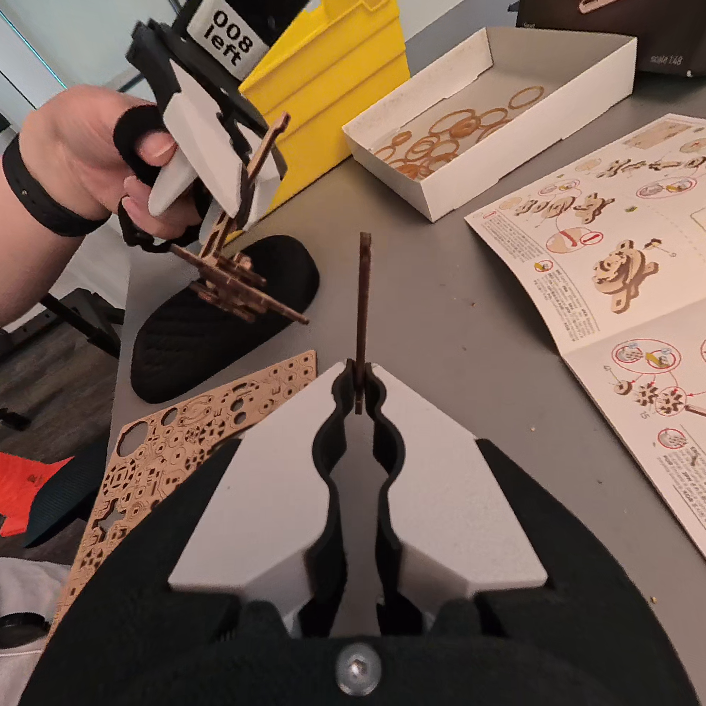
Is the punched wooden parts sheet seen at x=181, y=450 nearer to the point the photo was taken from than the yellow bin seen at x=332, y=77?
yes
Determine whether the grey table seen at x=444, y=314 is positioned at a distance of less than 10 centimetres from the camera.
no
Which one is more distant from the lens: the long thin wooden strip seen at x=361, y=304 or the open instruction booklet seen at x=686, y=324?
open instruction booklet
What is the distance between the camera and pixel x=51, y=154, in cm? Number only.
28.8
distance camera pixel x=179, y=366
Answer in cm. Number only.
31.2
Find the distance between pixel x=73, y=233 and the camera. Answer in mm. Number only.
330
